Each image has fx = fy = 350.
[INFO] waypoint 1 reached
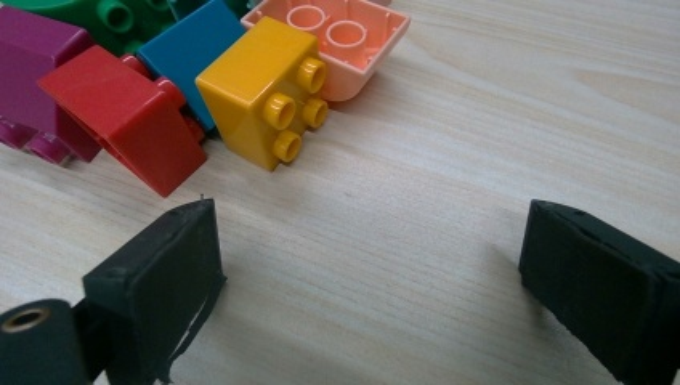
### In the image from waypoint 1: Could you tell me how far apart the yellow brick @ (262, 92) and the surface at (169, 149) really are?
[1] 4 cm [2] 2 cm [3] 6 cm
1

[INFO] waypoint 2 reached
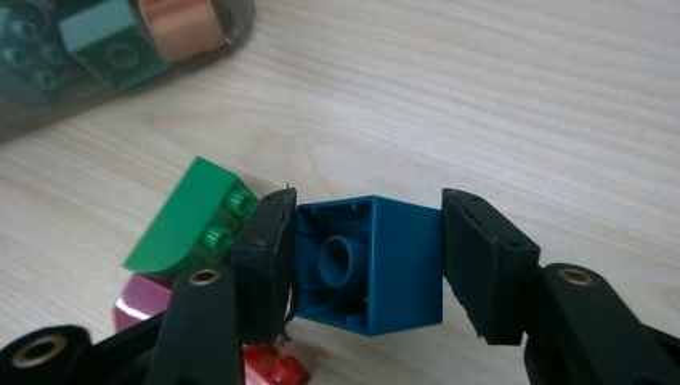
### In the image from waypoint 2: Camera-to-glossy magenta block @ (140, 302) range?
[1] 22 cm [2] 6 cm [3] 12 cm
3

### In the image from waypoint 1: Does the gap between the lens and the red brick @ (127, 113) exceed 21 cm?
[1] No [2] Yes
1

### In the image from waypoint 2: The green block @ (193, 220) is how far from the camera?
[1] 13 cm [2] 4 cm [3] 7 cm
1

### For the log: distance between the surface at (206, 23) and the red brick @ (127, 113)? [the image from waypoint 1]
4 cm

